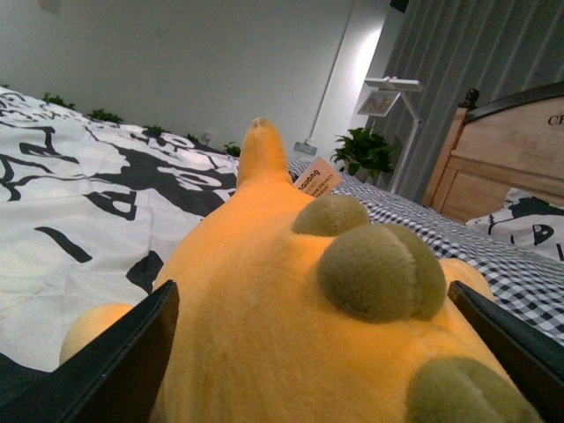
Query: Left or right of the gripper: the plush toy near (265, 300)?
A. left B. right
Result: A.
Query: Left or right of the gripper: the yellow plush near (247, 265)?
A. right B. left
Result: B.
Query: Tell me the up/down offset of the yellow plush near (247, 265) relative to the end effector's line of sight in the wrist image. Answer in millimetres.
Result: up 10 mm
